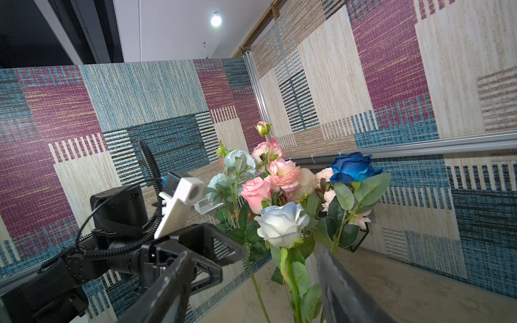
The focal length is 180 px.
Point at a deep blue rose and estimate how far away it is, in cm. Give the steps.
Position in the image: (350, 167)
Endpoints: (350, 154), (357, 181)
Size in pixels = sqrt((357 - 350)^2 + (181 - 154)^2) = 28 px
Actual size: about 4.0 cm
Depth = focal length * actual size / size in pixels = 180 * 4.0 / 28 = 25.7 cm
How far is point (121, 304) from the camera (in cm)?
61.9
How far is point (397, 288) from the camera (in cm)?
54.2
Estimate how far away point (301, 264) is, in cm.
24.8
